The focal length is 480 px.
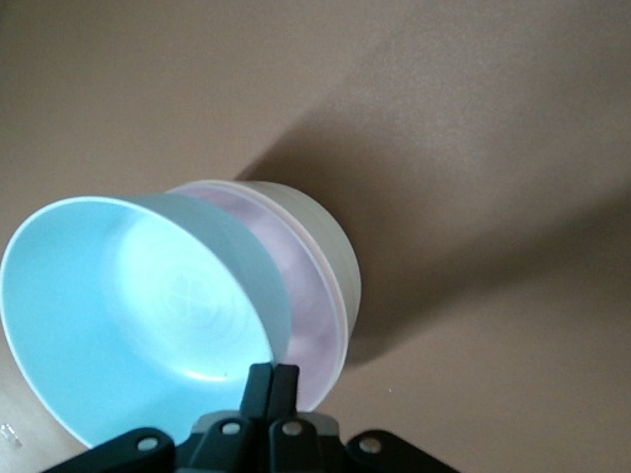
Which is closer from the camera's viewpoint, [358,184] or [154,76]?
[358,184]

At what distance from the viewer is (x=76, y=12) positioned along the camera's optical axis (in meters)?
0.275

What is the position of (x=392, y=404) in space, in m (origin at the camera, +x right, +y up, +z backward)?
(0.041, -0.090, -0.256)

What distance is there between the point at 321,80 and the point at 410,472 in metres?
0.171

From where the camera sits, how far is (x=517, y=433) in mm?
228

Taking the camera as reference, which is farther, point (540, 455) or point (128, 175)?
point (128, 175)

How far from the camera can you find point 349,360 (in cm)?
26.1

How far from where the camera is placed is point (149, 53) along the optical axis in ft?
0.854

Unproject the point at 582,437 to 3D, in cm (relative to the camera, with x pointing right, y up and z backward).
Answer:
(11.8, -8.9, -21.4)

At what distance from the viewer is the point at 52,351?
192mm

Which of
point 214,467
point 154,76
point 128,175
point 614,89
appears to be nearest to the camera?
point 214,467

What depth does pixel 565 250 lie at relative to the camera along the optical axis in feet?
0.637

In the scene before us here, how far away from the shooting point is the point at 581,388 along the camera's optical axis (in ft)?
0.682

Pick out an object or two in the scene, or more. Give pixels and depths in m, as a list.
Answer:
- pink bowl [301, 281]: 0.208 m
- white bowl [330, 246]: 0.206 m

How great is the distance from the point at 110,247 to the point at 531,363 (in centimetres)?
19.2

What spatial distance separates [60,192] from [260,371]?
254 mm

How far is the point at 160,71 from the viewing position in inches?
10.27

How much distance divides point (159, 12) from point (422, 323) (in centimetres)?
21.2
